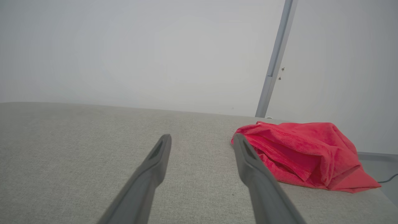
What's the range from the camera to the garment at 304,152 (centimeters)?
21.8 centimeters.

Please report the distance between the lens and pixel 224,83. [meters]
0.619 meters.

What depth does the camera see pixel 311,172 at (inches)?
9.5 inches.

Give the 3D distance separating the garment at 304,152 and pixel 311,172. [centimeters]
5.5 centimeters.

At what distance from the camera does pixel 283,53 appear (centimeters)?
62.8 centimeters.

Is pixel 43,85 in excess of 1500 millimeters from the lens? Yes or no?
No.

